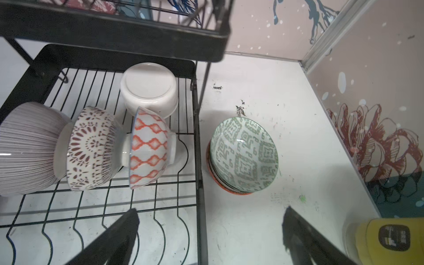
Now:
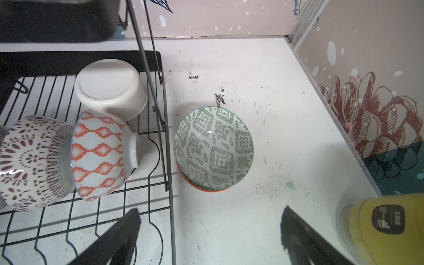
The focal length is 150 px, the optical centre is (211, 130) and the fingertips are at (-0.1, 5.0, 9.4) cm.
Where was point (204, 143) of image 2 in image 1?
[230, 149]
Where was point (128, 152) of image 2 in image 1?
[170, 148]
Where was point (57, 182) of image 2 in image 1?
[107, 168]
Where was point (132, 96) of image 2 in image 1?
[170, 98]
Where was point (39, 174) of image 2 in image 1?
[98, 158]
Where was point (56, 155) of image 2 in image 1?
[111, 143]
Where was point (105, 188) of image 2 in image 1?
[148, 179]
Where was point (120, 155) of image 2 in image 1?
[165, 150]
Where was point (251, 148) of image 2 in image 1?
[276, 158]
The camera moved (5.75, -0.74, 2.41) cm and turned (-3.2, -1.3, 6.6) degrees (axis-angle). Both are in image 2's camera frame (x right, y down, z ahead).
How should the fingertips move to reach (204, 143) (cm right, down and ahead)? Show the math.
Match in image 1: (230, 149)
Lens distortion: small
Without the rotation = (230, 149) rotated by (3.2, 1.3, -6.6) degrees = (235, 138)
Shift in x = 235 - 204 = 31 px
Pixels from centre = 235 - 211 = 24 px
Depth = (focal length * move right - pixels from centre * move ahead) / shift = (150 * 5.75 - 24 * 2.41) / 31 = (862.5 - 57.84) / 31 = 804.66 / 31 = 26.0 cm
Right of the camera = (x - centre x) * depth / focal length = (204 - 211) * 26.0 / 150 = -1.2 cm
Down from the camera = (y - centre y) * depth / focal length = (143 - 130) * 26.0 / 150 = 2.3 cm
Offset = (right, down, depth) - fingertips = (-1.2, 2.3, 26.0) - (-0.1, 5.0, 9.4) = (-1.1, -2.7, 16.6) cm
Is that point where the fingertips would close? no
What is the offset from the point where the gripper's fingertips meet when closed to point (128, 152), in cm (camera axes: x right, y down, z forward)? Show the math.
Match in image 1: (170, 148)
Lens distortion: small
Without the rotation = (170, 148) rotated by (3.2, 1.3, -6.6) degrees = (176, 144)
Shift in x = 176 - 128 = 48 px
Pixels from centre = 176 - 211 = -35 px
Depth = (focal length * move right - pixels from centre * move ahead) / shift = (150 * 5.75 - (-35) * 2.41) / 48 = (862.5 - (-84.35)) / 48 = 946.85 / 48 = 19.7 cm
Right of the camera ≈ -10.9 cm
Down from the camera ≈ 2.7 cm
Offset = (right, down, depth) - fingertips = (-10.9, 2.7, 19.7) - (-0.1, 5.0, 9.4) = (-10.8, -2.3, 10.3) cm
Is that point where the fingertips would close? no
